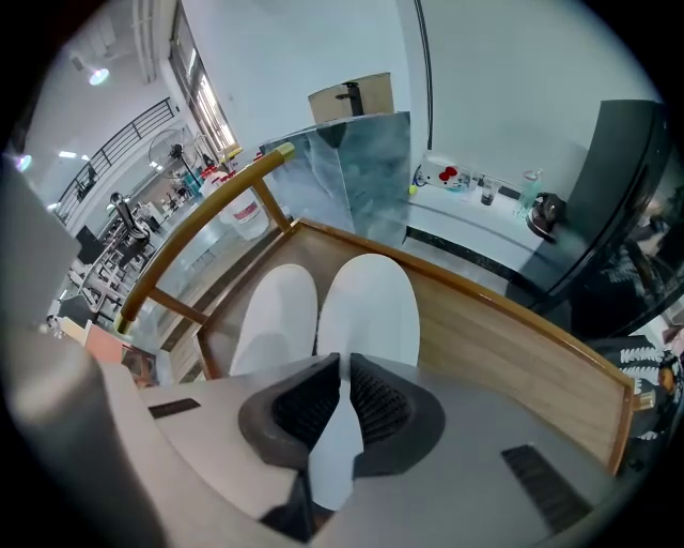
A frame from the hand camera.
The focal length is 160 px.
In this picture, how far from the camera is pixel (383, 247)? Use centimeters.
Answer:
21.1 cm
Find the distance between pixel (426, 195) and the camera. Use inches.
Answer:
32.9 in
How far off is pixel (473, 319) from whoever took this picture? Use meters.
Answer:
0.143 m
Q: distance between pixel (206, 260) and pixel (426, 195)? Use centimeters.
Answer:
183.9 cm
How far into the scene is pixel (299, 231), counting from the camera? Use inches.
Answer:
11.7 in
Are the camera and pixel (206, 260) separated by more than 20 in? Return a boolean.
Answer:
true
